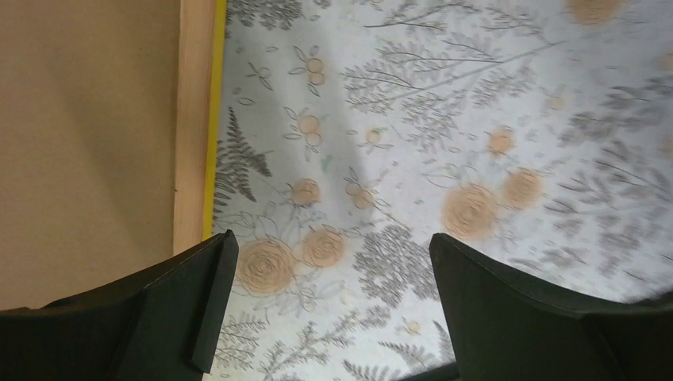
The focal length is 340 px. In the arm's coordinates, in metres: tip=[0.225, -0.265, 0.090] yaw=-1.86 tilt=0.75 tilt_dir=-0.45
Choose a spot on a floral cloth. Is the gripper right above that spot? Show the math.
Floral cloth: at (461, 118)
Going straight down, the gripper lands at: (316, 206)
Error right in the image ≈ 0.098 m
Error up in the image ≈ 0.058 m
Image right, in the arm's axes = (cos(yaw), sin(yaw)) = (cos(-1.86), sin(-1.86)) = (-0.285, -0.958)
Image up, in the arm's axes = (-sin(yaw), cos(yaw)) = (0.958, -0.285)
Move = error right × image right + error up × image up = 0.098 × (-0.285, -0.958) + 0.058 × (0.958, -0.285) = (0.028, -0.110) m
Target = tip + move = (0.225, -0.265) + (0.028, -0.110) = (0.253, -0.375) m
Length of the move = √(0.028² + (-0.110)²) = 0.114 m
Lined up (within 0.02 m)? 0.114 ≥ 0.02, so no
